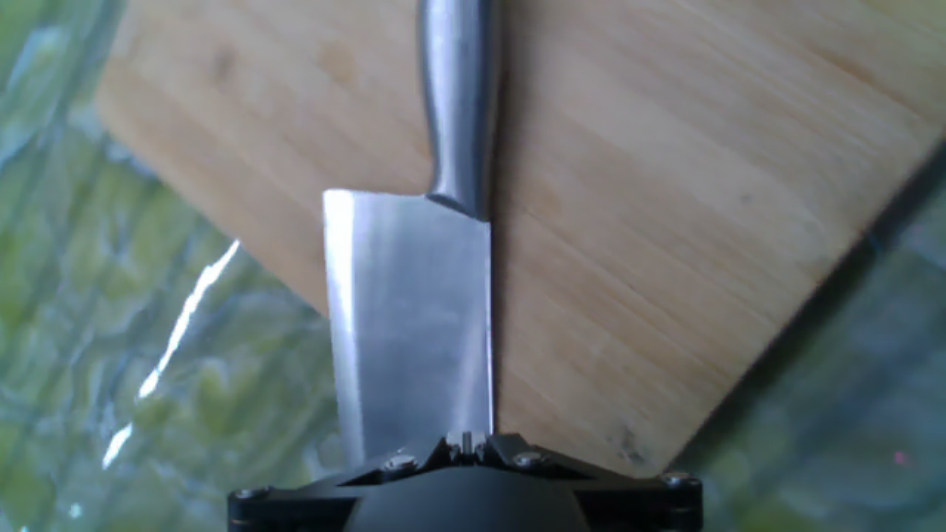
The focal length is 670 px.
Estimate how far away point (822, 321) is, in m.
0.25
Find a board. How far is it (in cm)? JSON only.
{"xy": [720, 126], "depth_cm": 23.5}
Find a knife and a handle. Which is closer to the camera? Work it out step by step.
Knife: at (408, 243), depth ≈ 28.4 cm
Handle: at (464, 111), depth ≈ 25.1 cm
Comparison: 25.1 < 28.4
Closer: handle
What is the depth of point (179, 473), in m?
0.39
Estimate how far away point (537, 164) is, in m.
0.26
